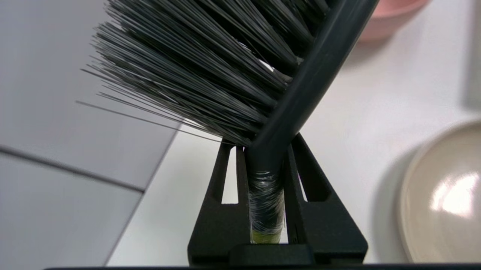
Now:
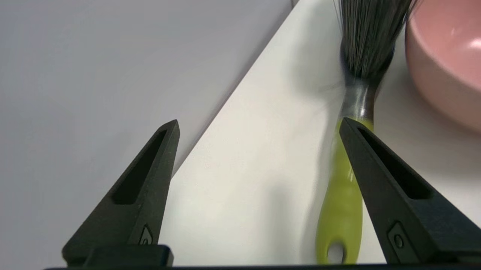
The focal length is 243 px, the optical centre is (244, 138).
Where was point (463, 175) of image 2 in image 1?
[378, 60]
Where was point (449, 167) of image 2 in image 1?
[371, 58]
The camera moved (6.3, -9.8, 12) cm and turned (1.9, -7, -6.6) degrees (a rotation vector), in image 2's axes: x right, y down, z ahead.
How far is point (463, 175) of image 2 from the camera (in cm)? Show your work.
Same point in image 1: (378, 60)
Lens distortion: small
With the camera's turn undone = (378, 60) rotated by (-1.9, 7, 6.6) degrees = (427, 82)
Parallax in y = 82 - 175 = -93 px
Pixels from centre = 82 - 138 = -56 px
Depth = (focal length · move down - pixels from centre · move ahead) / parallax = (243 · (-9.8) - (-56) · 12) / (-93) = (-2381.4 - (-672)) / (-93) = -1709.4 / (-93) = 18.4 cm
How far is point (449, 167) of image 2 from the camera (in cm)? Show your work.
Same point in image 1: (371, 58)
Lens distortion: small
With the camera's turn undone = (371, 58) rotated by (-1.9, 7, 6.6) degrees = (419, 79)
Parallax in y = 79 - 167 = -88 px
Pixels from centre = 79 - 138 = -59 px
Depth = (focal length · move down - pixels from centre · move ahead) / parallax = (243 · (-9.8) - (-59) · 12) / (-88) = (-2381.4 - (-708)) / (-88) = -1673.4 / (-88) = 19.0 cm
